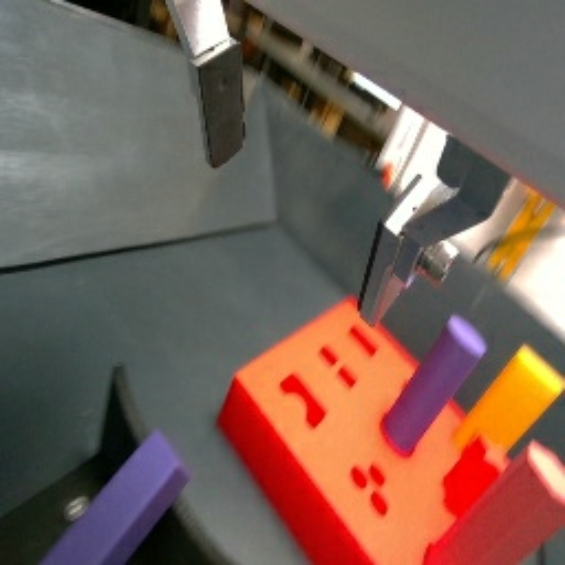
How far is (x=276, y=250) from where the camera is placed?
57.7cm

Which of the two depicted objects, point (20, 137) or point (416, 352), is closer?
point (20, 137)

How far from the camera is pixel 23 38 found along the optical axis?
0.336 metres

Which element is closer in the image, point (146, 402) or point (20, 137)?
point (146, 402)

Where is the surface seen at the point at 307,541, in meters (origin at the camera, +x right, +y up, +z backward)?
(0.025, -0.151, -0.264)

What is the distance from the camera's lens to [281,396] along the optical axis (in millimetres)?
293

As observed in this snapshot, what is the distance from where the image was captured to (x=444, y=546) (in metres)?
0.238

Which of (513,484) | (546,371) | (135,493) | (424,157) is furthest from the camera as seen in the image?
(424,157)

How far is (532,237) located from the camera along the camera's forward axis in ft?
1.611

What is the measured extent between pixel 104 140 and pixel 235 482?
312 millimetres

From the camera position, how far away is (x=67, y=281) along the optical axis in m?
0.335

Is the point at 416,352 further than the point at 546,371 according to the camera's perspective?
Yes

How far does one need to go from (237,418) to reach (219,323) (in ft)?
0.399

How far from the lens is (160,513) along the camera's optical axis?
18.2cm

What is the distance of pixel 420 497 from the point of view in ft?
0.950

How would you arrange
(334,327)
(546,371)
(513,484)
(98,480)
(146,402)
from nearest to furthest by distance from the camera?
(513,484) < (98,480) < (146,402) < (546,371) < (334,327)

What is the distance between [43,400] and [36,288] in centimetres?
9.8

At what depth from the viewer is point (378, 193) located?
1.812ft

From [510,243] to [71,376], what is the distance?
57.7 centimetres

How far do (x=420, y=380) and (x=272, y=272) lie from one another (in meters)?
0.274

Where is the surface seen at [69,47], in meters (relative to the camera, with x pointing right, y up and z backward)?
(-0.224, 0.192, -0.370)

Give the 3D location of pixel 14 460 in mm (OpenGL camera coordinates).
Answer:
(-171, -87, -223)

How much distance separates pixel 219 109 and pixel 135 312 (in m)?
0.246
